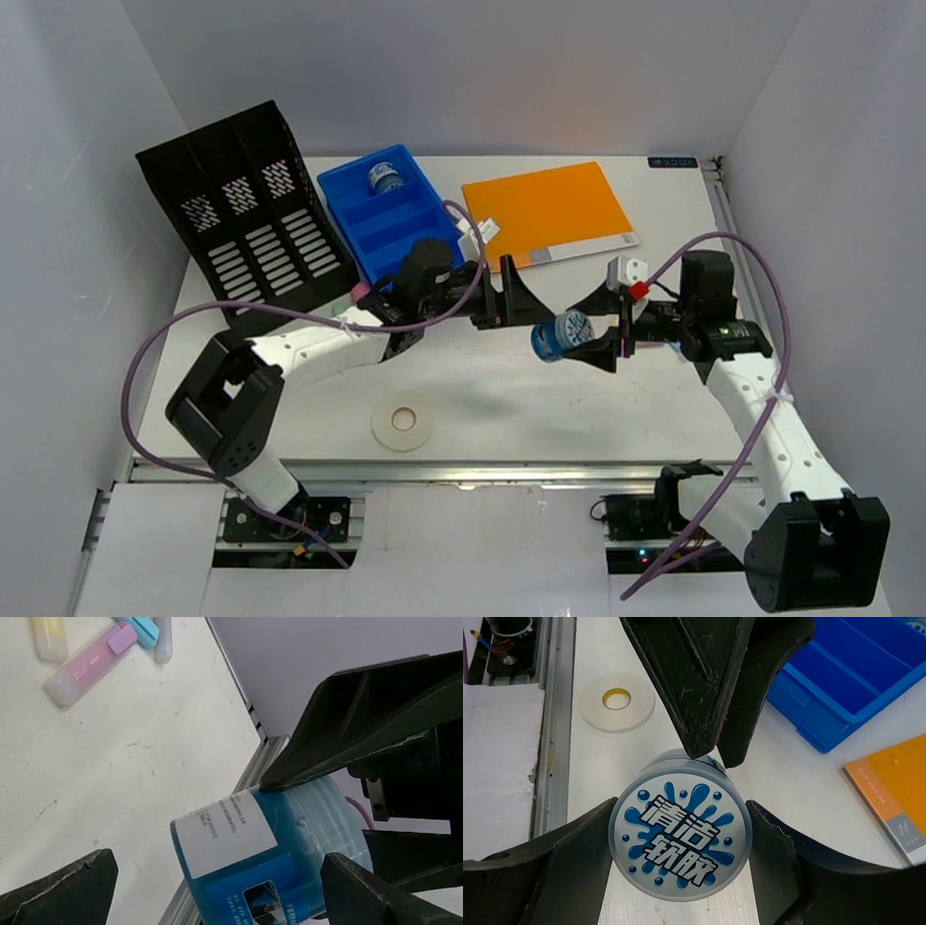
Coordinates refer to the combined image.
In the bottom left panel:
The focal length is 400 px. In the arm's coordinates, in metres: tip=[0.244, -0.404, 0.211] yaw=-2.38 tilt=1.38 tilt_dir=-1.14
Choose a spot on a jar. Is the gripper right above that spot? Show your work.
Jar: pixel (254, 873)
Spot straight below the gripper: (198, 862)
Offset right in the image: about 0.009 m
Offset up in the image: about -0.005 m
Image right, in the arm's axes = (cos(yaw), sin(yaw)) = (cos(-2.38), sin(-2.38)) = (-0.724, -0.690)
Image up, in the arm's axes = (-sin(yaw), cos(yaw)) = (0.690, -0.724)
Move = offset right * image right + offset up * image up = 0.009 * (-0.724, -0.690) + (-0.005) * (0.690, -0.724) = (-0.010, -0.003) m
Goal = tip + move = (0.244, -0.404) + (-0.010, -0.003) = (0.234, -0.407) m
Length of the move = sqrt((-0.010)^2 + (-0.003)^2) = 0.010 m
Lined up (within 0.02 m)? 0.010 < 0.02, so yes
